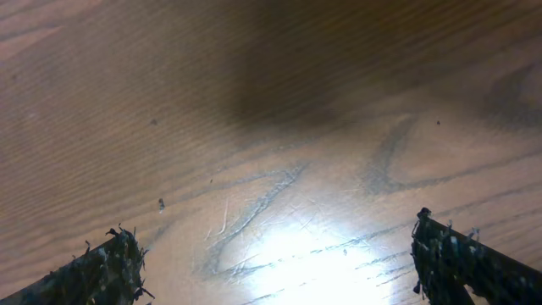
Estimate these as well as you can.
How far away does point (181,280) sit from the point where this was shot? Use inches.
8 inches
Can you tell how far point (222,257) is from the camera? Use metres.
0.21 metres
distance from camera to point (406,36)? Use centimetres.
19 centimetres
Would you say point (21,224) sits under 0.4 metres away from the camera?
yes
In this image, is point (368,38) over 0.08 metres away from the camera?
yes
